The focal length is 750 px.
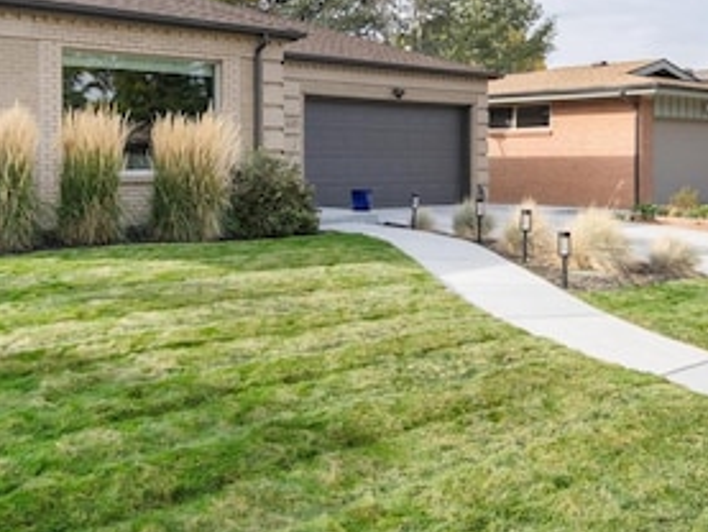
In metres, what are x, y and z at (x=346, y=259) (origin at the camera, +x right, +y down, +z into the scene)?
(-0.12, -0.09, 7.65)

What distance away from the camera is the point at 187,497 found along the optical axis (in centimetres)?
285

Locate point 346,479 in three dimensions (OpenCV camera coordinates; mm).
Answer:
(-54, 831, 3143)

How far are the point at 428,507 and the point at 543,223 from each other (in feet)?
23.6

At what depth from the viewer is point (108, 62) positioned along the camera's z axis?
9.43 meters

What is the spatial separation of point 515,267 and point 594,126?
11097 millimetres

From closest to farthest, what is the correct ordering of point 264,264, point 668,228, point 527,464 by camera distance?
point 527,464 → point 264,264 → point 668,228

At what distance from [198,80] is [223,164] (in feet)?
8.11

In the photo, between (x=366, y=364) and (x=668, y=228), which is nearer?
(x=366, y=364)

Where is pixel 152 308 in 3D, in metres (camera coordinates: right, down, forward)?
(-1.43, 0.29, 5.20)

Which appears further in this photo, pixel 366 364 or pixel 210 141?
pixel 210 141

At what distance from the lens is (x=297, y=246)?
827 centimetres

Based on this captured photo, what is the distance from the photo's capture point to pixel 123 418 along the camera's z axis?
3407 mm

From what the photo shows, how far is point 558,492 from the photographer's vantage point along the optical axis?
328 centimetres

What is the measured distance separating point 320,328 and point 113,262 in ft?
8.14

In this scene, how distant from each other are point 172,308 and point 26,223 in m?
2.97

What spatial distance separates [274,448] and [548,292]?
14.1 ft

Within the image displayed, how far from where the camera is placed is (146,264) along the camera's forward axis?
664 centimetres

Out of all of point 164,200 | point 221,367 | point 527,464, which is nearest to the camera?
point 527,464

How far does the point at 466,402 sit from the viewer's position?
412cm

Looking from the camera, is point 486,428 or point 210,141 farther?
point 210,141

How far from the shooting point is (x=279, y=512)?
282cm

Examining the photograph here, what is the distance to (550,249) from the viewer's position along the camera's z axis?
9121mm
